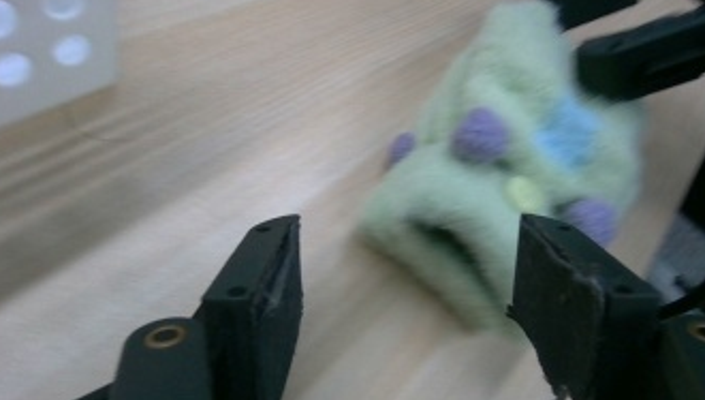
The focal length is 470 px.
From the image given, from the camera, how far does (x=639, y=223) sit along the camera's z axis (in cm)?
20.4

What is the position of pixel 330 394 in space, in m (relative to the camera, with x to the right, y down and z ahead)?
(-0.006, 0.052, 0.123)

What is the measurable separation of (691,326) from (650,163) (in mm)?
201

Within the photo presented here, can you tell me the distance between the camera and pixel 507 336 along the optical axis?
0.495 ft

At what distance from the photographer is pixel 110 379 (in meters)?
0.108

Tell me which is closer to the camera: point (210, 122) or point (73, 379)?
point (73, 379)

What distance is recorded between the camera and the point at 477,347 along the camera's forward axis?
0.145 metres

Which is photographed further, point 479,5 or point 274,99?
point 479,5

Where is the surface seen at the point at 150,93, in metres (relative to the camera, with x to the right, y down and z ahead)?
(-0.064, -0.034, 0.152)

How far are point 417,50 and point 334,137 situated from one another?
7.3 cm

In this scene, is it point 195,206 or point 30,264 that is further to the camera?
point 195,206

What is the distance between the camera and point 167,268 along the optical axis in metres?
0.125

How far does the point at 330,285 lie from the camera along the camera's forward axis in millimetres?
139

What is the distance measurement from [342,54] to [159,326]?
0.148 m

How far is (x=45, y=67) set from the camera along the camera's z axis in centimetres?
12.1

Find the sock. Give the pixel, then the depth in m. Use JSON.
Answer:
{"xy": [518, 174], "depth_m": 0.134}

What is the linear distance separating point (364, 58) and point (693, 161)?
19.4cm

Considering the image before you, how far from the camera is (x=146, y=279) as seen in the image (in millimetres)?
122
